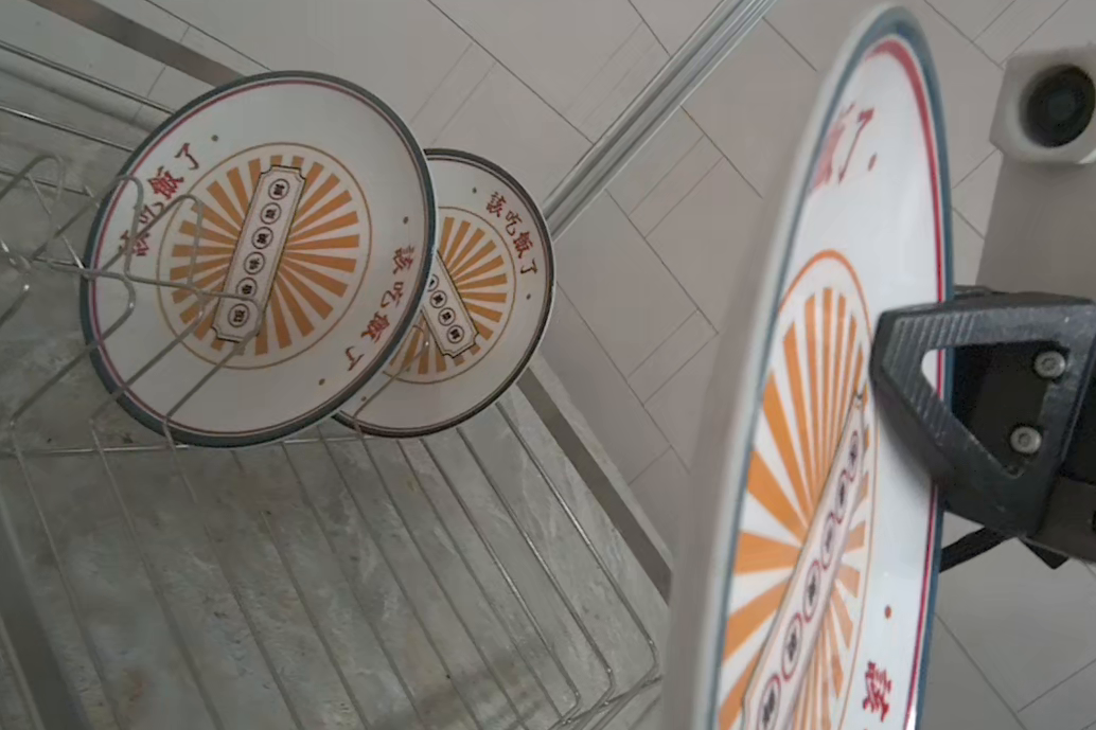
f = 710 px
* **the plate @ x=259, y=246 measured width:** 18 centimeters
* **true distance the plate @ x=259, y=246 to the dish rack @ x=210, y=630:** 17 centimeters
